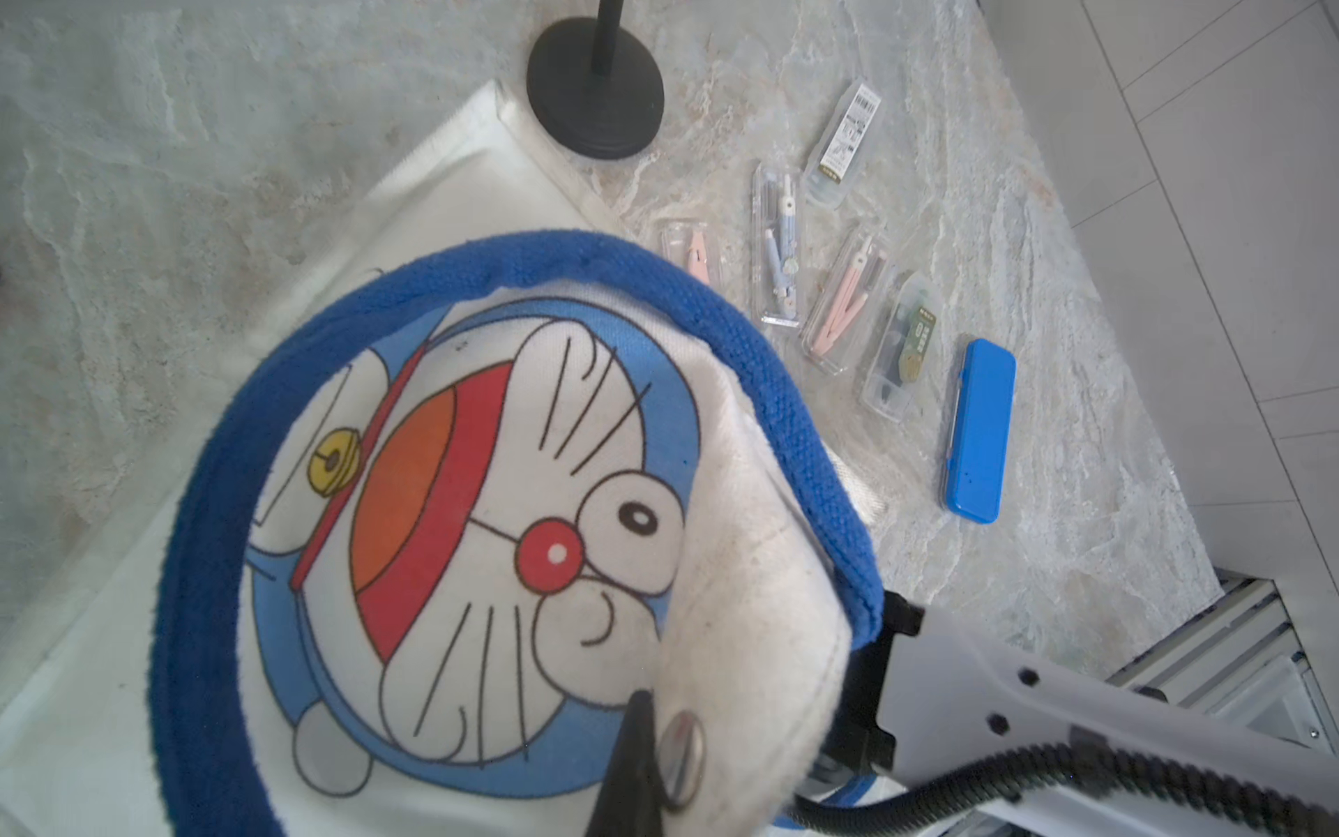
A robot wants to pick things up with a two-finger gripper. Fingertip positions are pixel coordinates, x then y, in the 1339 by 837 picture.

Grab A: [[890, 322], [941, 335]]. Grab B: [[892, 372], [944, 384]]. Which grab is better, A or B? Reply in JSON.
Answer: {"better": "A", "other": "slips"}

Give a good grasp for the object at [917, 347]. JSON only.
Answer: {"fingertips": [[891, 317], [940, 346]]}

